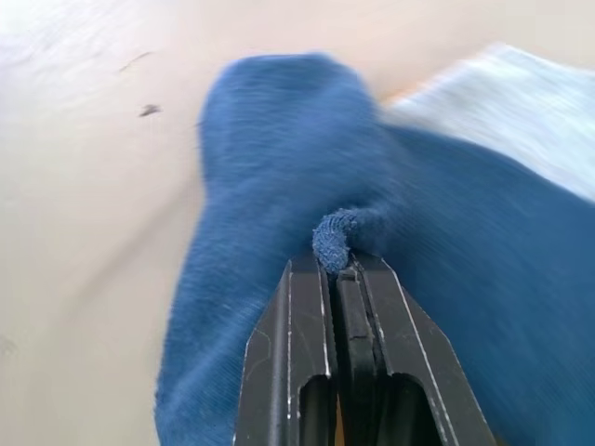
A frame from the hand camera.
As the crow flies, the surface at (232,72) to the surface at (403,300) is 4 inches.
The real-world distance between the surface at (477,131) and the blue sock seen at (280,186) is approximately 4 inches.
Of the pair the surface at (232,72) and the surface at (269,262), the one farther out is the surface at (232,72).
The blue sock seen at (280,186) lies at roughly 4 inches from the camera.
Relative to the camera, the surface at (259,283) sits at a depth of 4 inches.
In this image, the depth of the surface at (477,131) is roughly 6 inches.
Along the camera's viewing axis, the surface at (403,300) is 3 inches out.
